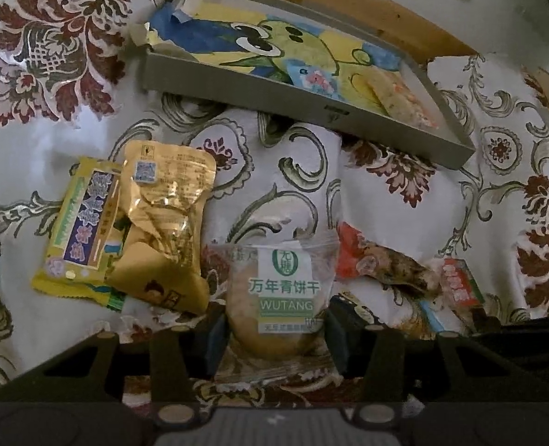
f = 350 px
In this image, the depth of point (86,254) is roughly 183 mm.
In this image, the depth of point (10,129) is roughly 184 mm.
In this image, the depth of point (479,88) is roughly 416 mm.
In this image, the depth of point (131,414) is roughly 56 mm.
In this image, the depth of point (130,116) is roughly 269 mm.
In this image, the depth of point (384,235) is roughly 296 mm.
